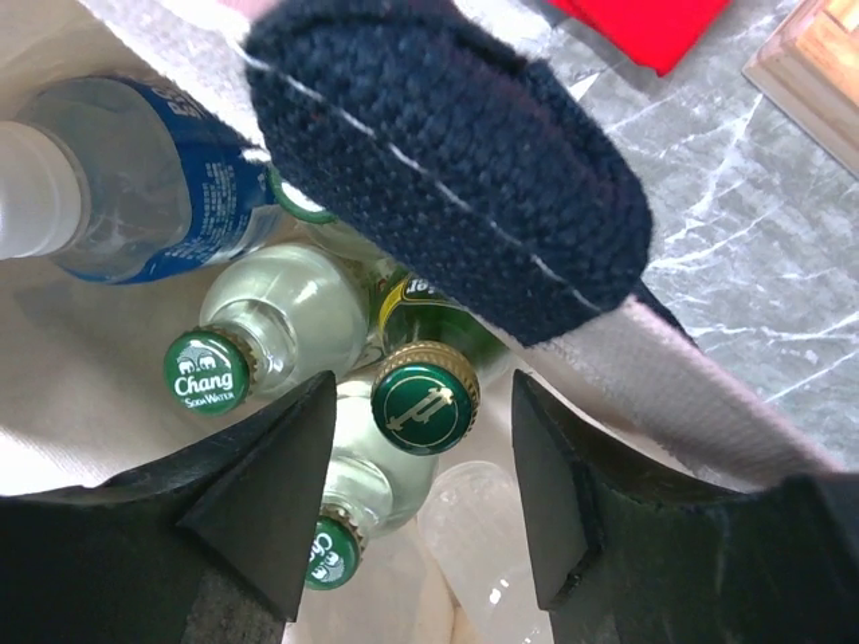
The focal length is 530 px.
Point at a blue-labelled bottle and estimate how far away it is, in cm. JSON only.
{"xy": [129, 187], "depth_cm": 13.5}
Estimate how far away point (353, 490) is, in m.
0.183
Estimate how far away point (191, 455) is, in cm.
8.7
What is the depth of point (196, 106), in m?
0.155
